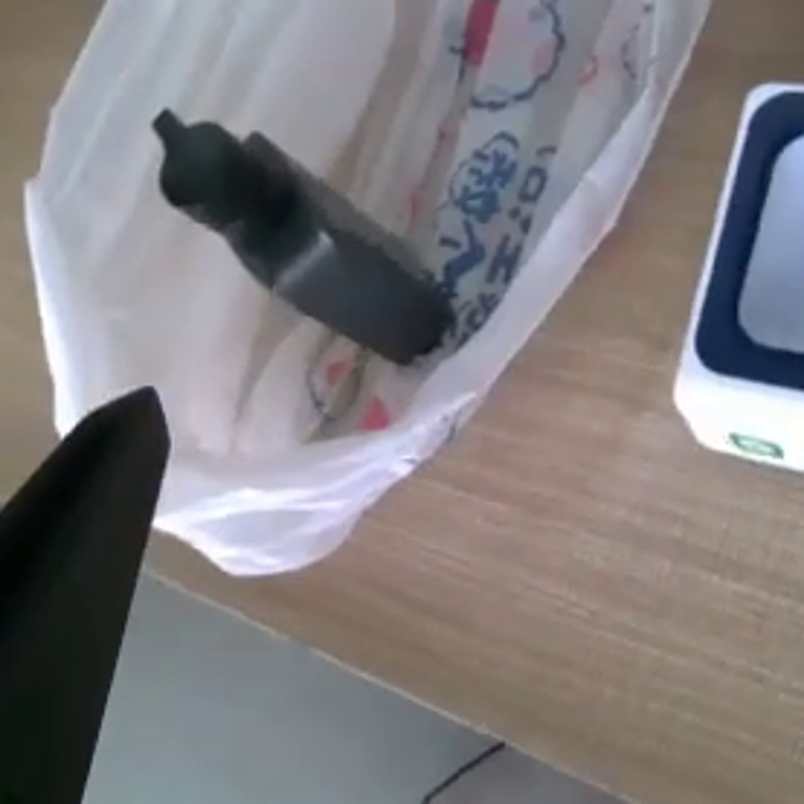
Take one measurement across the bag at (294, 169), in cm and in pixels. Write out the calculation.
Actual size ≈ 19.2 cm
Edges: (77, 61), (554, 300)
Size in the image = √((554 − 77)² + (300 − 61)²) = 534 px
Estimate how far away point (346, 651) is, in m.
0.403
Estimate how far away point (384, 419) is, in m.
0.401
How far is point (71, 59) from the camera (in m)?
0.583
